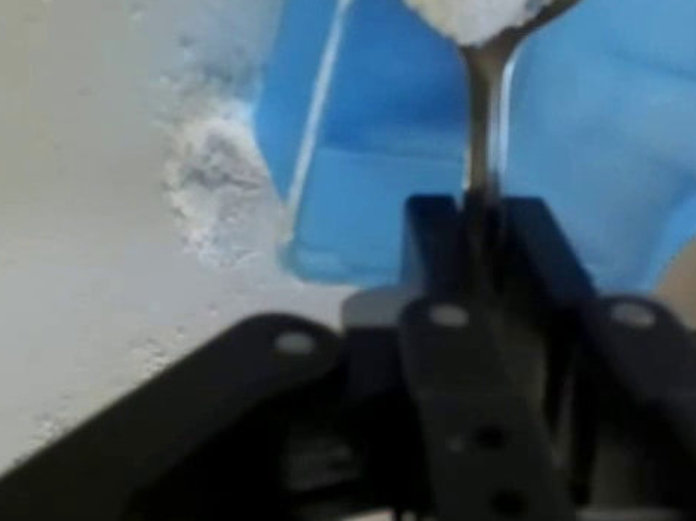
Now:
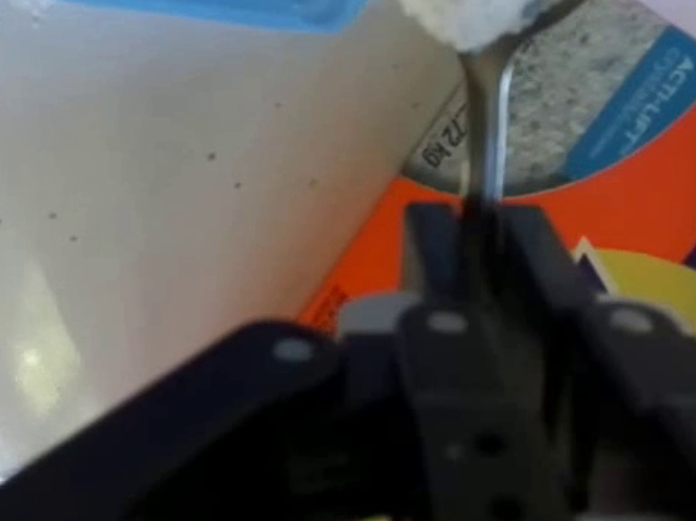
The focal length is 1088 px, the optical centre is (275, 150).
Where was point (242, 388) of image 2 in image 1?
on the gripper
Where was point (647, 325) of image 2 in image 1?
on the gripper
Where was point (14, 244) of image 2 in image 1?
hidden
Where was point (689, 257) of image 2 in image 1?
out of view
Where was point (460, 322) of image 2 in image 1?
on the gripper
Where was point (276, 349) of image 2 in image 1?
on the gripper
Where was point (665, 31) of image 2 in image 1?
out of view
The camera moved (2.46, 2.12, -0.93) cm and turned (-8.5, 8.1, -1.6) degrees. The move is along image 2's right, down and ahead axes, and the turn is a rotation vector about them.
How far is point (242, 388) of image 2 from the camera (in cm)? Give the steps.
In image 1: it moves with the camera, so can't triangulate
Depth ≈ 11.2 cm
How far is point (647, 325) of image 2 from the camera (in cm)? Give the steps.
In image 1: it moves with the camera, so can't triangulate
Depth ≈ 12.7 cm
